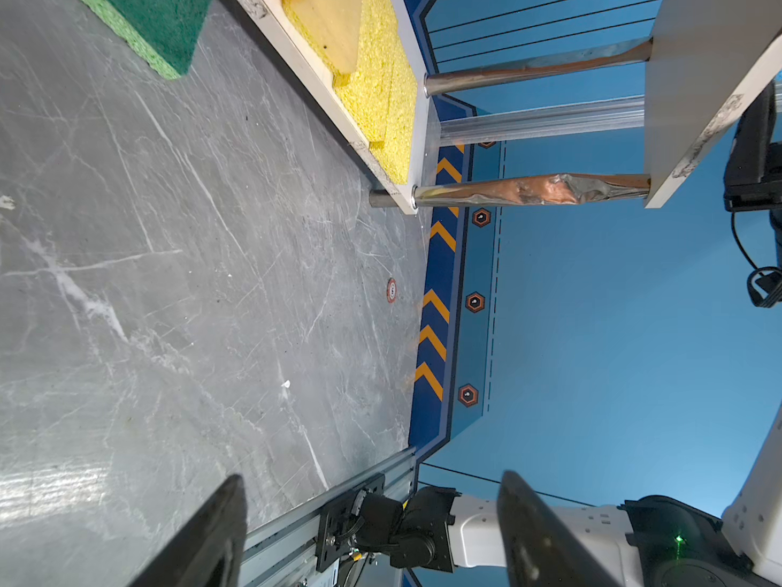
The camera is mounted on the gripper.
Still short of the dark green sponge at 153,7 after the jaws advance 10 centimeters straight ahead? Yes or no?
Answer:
Yes
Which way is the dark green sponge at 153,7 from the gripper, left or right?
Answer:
Left
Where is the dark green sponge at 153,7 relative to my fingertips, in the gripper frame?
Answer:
11.9 centimeters to the left, then 12.8 centimeters up, then 18.4 centimeters forward
